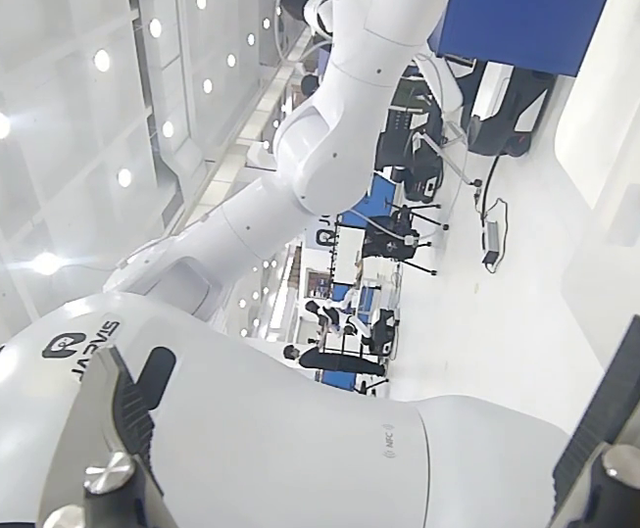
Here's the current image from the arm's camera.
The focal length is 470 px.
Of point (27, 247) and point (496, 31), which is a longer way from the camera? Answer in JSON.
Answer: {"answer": "point (27, 247)"}
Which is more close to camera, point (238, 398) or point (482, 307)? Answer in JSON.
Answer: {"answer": "point (238, 398)"}
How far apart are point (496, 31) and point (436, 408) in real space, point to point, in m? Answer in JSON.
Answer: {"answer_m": 1.11}
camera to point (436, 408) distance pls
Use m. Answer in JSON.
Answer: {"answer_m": 0.50}
